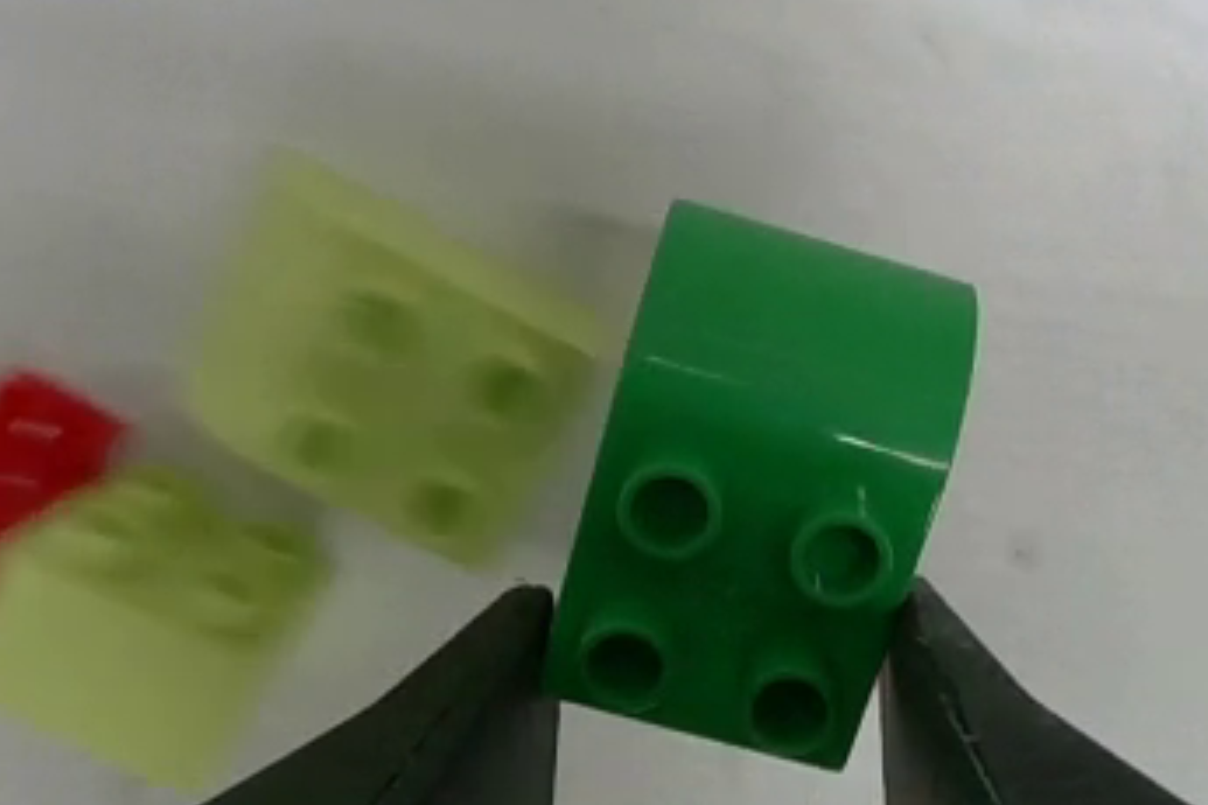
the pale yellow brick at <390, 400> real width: 0.035 metres
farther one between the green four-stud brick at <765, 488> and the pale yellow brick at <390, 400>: the pale yellow brick
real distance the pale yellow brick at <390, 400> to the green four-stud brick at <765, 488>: 0.058 metres
